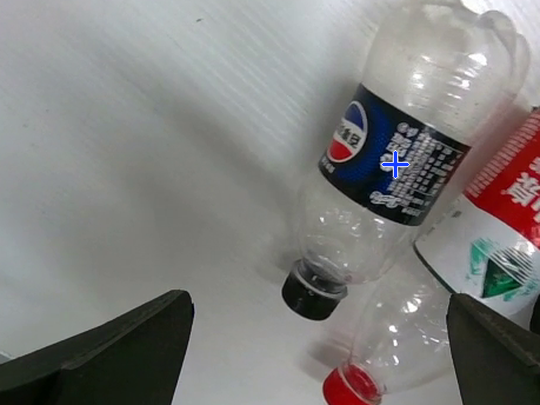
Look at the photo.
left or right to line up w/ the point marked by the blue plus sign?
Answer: right
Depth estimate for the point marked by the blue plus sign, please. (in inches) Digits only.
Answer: 7.2
